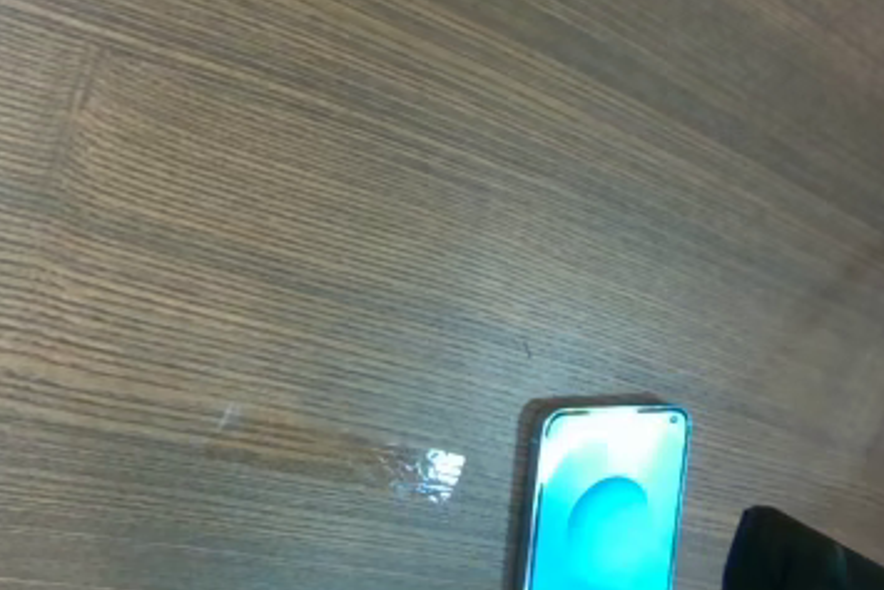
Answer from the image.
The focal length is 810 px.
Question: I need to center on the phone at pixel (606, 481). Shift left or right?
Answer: right

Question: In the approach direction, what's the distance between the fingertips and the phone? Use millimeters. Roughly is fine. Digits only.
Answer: 161

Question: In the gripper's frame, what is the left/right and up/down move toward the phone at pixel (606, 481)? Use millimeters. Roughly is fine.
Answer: right: 95 and down: 132

